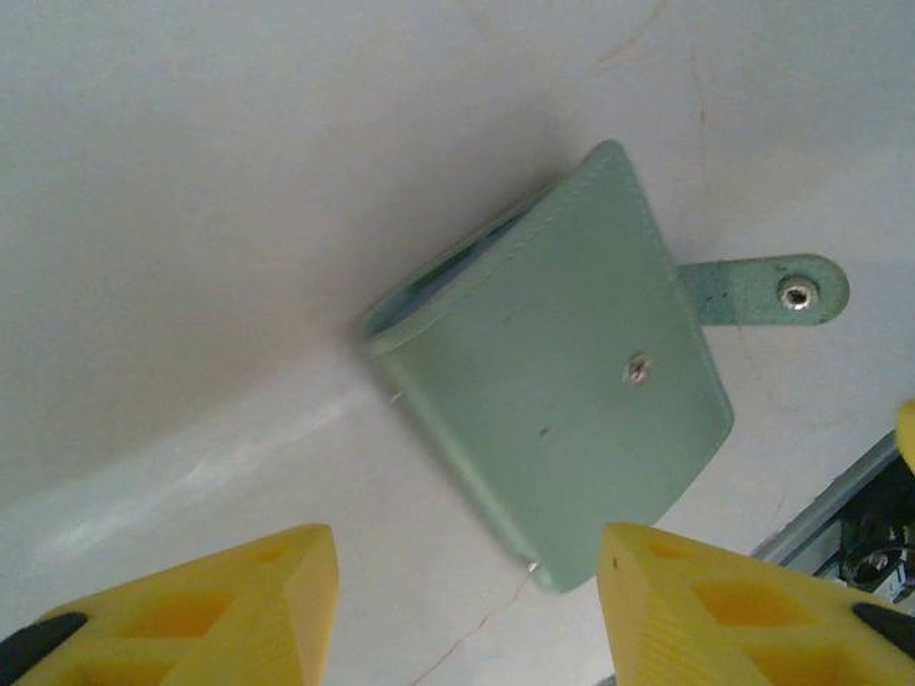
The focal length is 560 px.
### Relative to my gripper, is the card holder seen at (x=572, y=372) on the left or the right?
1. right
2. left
1. right

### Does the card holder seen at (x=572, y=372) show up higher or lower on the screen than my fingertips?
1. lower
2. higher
2. higher

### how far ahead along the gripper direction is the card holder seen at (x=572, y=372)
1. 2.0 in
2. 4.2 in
1. 2.0 in

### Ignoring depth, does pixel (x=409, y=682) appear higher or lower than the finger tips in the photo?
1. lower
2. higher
1. lower

